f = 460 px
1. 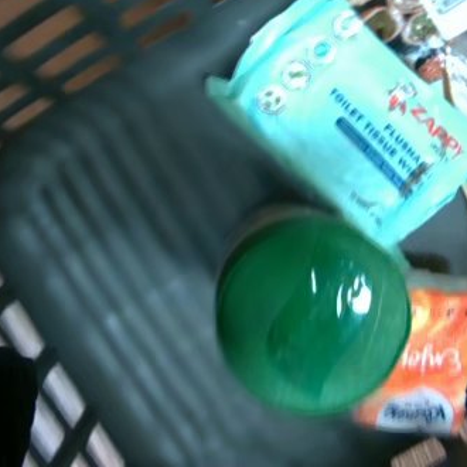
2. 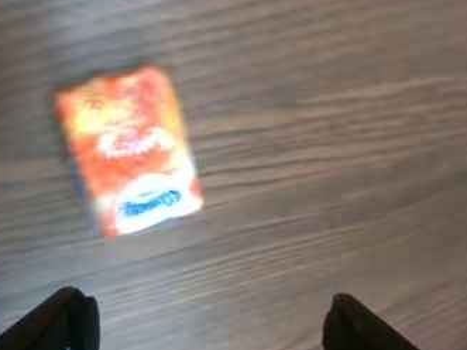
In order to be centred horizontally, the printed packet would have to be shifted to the right.
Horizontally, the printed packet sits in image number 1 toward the right.
